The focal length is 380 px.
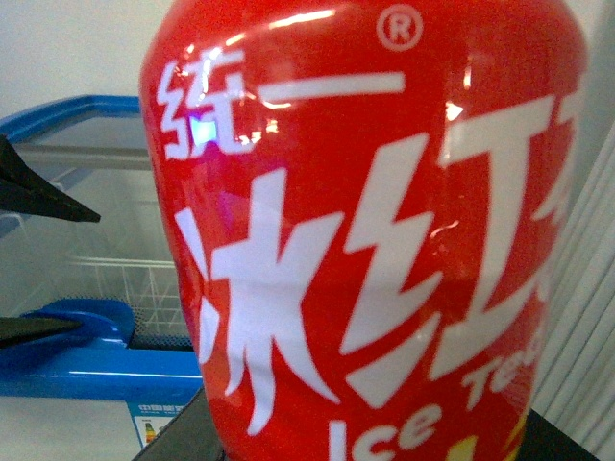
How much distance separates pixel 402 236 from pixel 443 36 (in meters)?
0.03

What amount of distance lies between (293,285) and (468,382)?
0.117ft

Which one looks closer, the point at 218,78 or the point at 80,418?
the point at 218,78

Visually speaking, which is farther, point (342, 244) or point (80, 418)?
point (80, 418)

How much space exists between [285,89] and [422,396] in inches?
2.20

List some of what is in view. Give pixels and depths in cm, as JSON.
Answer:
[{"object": "drink", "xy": [365, 241], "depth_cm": 6.3}, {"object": "fridge", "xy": [87, 365], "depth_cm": 27.7}]

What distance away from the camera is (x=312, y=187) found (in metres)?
0.06

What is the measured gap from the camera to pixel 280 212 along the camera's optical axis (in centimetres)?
6.4

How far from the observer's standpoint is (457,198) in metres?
0.06

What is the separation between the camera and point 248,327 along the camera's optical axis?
0.224ft

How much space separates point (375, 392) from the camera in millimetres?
64

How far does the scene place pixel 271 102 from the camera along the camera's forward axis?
0.201ft

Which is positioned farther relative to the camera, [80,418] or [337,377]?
[80,418]

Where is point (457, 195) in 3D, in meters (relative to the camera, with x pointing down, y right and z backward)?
(-0.007, 0.025, -0.064)

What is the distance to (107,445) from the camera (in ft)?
1.03

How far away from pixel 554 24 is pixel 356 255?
5.4 cm

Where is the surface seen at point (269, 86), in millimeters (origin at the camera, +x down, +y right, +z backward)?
(-24, -6, -61)

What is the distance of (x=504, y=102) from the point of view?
2.52 inches
